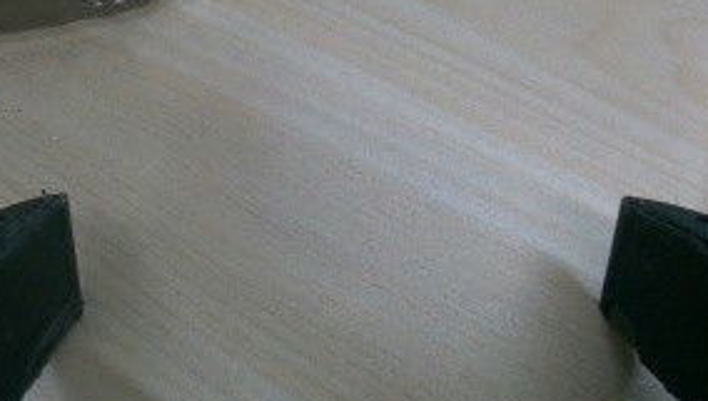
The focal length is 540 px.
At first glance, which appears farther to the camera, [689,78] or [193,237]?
[689,78]

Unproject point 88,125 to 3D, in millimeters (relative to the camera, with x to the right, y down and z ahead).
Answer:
(-57, -16, 109)

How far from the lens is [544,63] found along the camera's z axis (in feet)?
0.420

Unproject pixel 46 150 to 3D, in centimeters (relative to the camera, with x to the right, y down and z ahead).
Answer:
(-6.4, -1.0, 10.6)

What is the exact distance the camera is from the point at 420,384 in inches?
3.76

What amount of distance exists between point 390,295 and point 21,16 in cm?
10.5

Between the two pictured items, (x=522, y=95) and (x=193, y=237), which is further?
(x=522, y=95)

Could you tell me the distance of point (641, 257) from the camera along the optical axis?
0.082 metres

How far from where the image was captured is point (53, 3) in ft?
0.390

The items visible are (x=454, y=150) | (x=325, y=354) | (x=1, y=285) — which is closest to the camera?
(x=1, y=285)

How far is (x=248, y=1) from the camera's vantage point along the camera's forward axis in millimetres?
128

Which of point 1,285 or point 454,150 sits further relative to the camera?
point 454,150

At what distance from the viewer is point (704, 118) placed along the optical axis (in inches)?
4.94

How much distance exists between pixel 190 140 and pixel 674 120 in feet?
0.341

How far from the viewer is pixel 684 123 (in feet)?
0.409

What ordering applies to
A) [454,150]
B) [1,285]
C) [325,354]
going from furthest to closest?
[454,150]
[325,354]
[1,285]

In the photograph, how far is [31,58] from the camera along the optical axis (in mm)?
115

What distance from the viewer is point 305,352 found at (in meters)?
0.095

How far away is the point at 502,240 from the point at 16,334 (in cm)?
8.4

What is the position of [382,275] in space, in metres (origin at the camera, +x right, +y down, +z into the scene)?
(0.005, 0.014, 0.103)

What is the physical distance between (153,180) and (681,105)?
0.115m

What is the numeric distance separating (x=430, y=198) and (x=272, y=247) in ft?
0.108

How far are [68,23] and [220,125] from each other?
0.048 m
